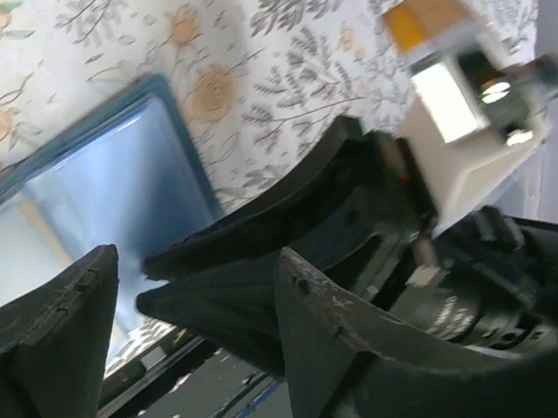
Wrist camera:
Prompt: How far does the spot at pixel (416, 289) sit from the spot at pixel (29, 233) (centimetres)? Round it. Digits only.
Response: 15

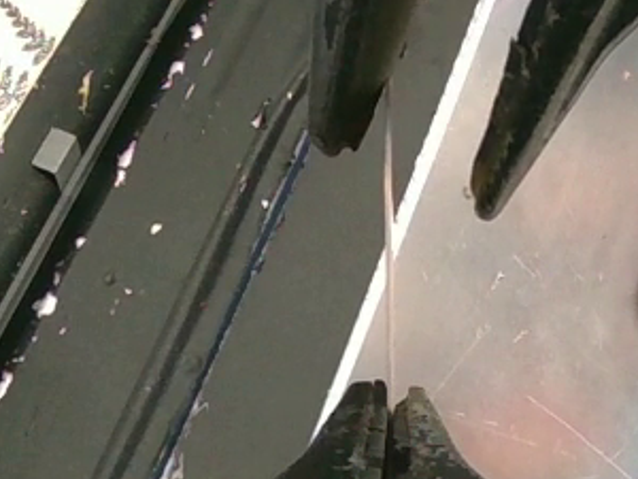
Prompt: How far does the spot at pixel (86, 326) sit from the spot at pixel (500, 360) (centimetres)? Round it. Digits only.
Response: 24

